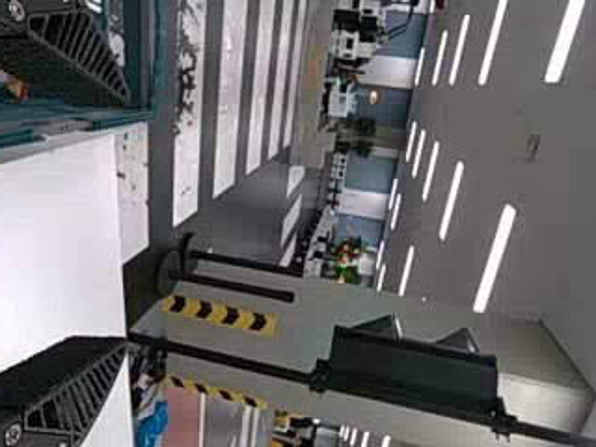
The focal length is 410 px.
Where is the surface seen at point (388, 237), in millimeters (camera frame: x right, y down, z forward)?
(2853, 444, 13022)

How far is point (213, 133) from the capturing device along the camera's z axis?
3.129 meters

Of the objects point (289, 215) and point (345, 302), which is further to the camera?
point (289, 215)

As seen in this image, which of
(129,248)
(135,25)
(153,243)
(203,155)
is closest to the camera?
(135,25)

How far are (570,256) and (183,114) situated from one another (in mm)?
2809

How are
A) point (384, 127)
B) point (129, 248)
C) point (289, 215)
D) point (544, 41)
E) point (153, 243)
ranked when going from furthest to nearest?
1. point (384, 127)
2. point (289, 215)
3. point (544, 41)
4. point (153, 243)
5. point (129, 248)

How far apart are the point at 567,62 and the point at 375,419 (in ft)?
10.711

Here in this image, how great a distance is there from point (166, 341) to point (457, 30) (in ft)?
28.780

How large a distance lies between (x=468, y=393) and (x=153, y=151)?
1996 millimetres

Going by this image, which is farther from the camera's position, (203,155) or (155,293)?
(203,155)

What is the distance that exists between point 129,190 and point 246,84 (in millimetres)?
2006

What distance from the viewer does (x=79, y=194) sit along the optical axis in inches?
23.18

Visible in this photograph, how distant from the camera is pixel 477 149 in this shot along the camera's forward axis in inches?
217.32

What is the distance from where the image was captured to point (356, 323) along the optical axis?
281.6 centimetres

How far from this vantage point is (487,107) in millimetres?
5438

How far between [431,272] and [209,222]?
4.562 meters

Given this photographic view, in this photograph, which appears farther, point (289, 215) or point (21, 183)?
point (289, 215)

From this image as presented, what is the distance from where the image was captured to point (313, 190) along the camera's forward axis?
38.467ft

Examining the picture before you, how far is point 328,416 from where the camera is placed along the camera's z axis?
9.022 ft

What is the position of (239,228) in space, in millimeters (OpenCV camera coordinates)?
(-644, 50, 4381)

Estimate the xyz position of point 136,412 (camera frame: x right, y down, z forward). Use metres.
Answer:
(-1.030, 1.209, 2.522)

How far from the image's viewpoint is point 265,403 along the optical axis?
280.7 cm

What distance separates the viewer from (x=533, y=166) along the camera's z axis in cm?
372.6
